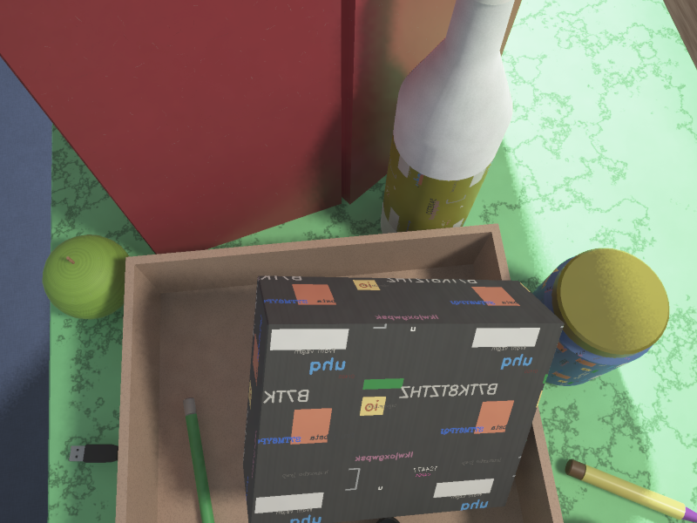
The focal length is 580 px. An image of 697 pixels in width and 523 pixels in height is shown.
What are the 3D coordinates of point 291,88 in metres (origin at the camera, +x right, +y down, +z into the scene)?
(-0.038, -0.114, 0.384)

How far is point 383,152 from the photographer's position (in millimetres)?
527

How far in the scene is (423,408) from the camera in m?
0.369

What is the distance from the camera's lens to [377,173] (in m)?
0.553

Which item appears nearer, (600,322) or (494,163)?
(600,322)

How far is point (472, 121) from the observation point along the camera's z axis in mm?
356

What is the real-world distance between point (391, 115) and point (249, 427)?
0.267 meters

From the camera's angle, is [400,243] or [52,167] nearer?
[400,243]

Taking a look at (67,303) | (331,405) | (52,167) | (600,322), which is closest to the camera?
(331,405)

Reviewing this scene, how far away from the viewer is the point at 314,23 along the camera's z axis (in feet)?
1.114

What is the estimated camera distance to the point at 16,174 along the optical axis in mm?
1279

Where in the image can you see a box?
[390,395]

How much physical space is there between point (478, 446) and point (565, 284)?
0.423ft

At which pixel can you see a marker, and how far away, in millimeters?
[630,491], 460 millimeters

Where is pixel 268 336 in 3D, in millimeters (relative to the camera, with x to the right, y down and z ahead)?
(-44, 41, 320)

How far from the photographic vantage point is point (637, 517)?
0.465m

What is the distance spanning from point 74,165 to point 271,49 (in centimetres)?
32.5

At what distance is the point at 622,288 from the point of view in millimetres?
414

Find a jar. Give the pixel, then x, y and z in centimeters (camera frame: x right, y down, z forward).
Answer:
(602, 313), at (17.7, 3.6, 40.7)

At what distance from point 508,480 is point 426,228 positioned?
0.200 m

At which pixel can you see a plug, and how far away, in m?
(94, 453), 0.470 m
